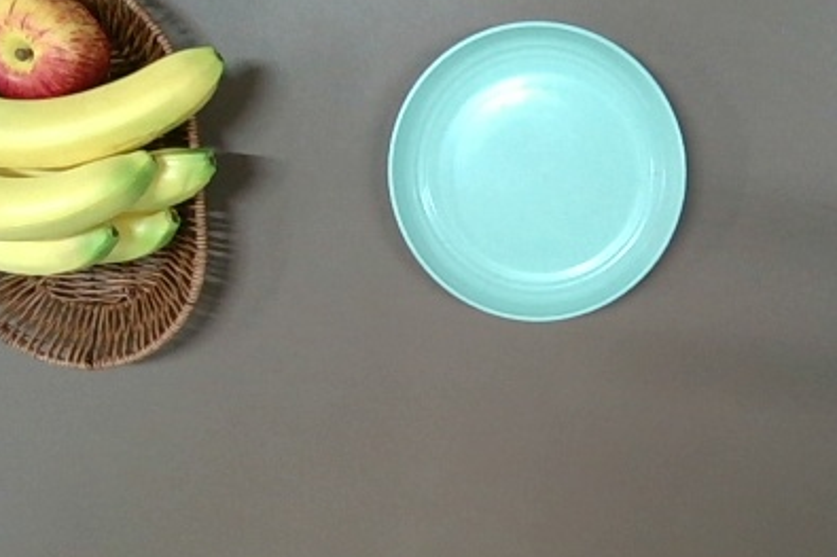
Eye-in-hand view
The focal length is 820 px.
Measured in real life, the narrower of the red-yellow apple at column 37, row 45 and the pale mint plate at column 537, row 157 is the red-yellow apple.
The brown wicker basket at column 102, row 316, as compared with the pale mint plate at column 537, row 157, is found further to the left in the image.
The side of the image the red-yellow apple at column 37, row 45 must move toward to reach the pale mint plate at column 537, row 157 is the right.
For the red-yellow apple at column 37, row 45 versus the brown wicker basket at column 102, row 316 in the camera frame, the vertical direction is up.
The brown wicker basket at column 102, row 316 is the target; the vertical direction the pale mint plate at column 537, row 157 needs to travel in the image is down.
